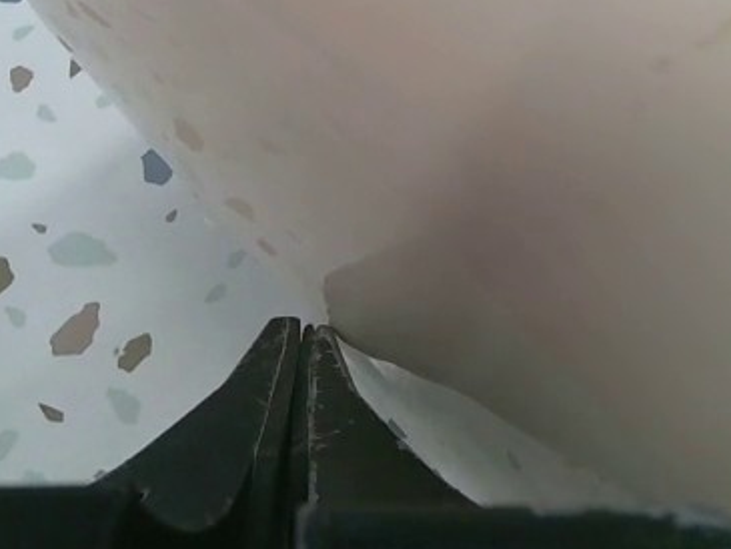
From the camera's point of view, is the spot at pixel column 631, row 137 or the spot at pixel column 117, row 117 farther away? spot at pixel column 117, row 117
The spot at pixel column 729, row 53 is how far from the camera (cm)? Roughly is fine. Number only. 7
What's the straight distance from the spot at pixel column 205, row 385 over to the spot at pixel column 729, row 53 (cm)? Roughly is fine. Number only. 21
